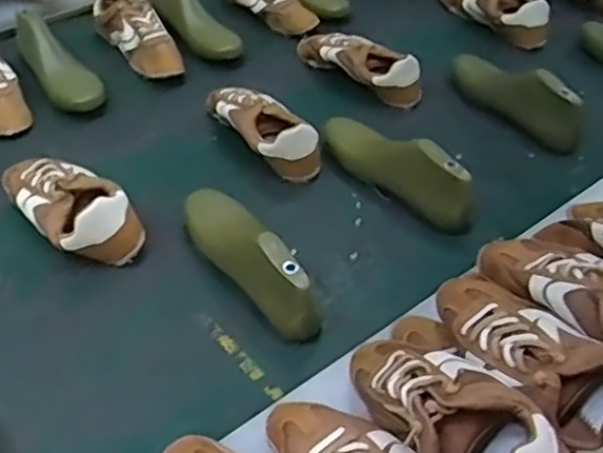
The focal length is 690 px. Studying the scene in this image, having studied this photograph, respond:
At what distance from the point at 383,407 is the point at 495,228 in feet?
1.224

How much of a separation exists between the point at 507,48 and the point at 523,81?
1.161ft

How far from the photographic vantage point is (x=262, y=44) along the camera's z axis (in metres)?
1.213

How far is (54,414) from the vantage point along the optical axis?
67.5 centimetres

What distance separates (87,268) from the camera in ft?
2.648

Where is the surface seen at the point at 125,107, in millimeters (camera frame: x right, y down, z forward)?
(-260, -175, 1026)

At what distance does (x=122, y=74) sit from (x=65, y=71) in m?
0.091

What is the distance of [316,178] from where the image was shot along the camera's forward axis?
0.918 metres

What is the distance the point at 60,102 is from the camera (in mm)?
1013

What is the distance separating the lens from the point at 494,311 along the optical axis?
1.930ft

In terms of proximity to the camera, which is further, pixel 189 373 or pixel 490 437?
pixel 189 373

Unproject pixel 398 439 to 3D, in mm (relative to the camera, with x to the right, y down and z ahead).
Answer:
(78, 172, 556)

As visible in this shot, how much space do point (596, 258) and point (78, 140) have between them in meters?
0.690

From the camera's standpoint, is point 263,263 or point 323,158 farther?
point 323,158

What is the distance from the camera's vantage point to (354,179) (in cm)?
93.6

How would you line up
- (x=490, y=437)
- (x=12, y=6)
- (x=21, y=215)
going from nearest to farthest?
(x=490, y=437) < (x=21, y=215) < (x=12, y=6)

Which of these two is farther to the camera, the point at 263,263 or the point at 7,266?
the point at 7,266

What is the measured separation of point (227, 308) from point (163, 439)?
0.170 m

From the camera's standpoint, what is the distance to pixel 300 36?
120.7cm

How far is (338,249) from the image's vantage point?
33.57 inches

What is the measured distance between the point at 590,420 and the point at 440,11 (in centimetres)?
102.8

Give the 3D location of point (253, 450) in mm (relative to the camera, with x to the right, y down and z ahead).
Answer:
(-42, 194, 599)

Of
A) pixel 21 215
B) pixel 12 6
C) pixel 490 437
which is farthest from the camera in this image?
pixel 12 6
